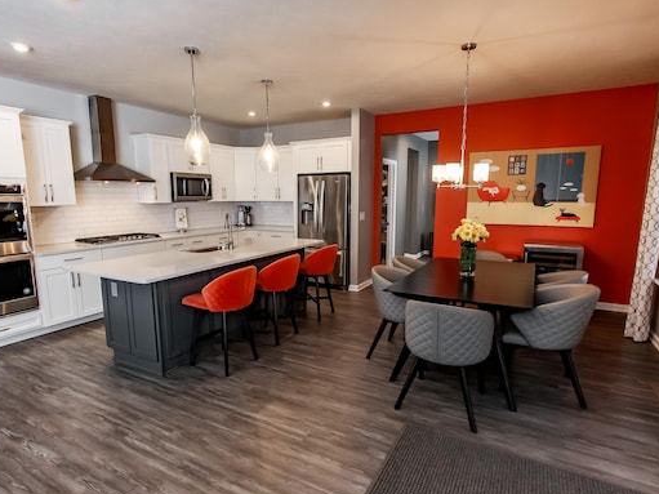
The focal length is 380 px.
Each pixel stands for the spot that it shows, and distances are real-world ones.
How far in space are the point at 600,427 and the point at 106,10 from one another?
422cm

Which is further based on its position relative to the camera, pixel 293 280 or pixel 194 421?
pixel 293 280

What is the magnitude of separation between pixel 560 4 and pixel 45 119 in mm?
4859

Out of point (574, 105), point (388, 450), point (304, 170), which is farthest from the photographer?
point (304, 170)

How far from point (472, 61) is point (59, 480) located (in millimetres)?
4377

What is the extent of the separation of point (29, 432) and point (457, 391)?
298cm

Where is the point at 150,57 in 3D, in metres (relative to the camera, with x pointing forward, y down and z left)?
(3.29, -1.68, 1.60)

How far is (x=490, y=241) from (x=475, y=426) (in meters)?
3.54

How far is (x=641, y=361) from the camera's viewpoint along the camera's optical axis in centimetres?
349

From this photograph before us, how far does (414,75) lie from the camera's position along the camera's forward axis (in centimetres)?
398

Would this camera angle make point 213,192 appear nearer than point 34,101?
No

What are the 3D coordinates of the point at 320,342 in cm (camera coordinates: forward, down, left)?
(387, 98, 10)

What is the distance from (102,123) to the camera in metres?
4.66

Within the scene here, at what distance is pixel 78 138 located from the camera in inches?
181

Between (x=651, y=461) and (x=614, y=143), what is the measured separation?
12.6 feet

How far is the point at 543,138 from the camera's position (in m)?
5.02

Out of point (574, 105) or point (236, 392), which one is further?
point (574, 105)

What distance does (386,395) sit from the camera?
2.87 metres

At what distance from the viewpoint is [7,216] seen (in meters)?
3.55

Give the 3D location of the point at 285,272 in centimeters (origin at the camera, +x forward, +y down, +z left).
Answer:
(370, 26, 44)

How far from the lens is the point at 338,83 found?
13.8 ft

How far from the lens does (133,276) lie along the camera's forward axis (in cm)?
275

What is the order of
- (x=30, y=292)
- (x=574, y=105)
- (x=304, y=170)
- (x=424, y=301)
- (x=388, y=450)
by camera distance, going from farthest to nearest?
(x=304, y=170) → (x=574, y=105) → (x=30, y=292) → (x=424, y=301) → (x=388, y=450)
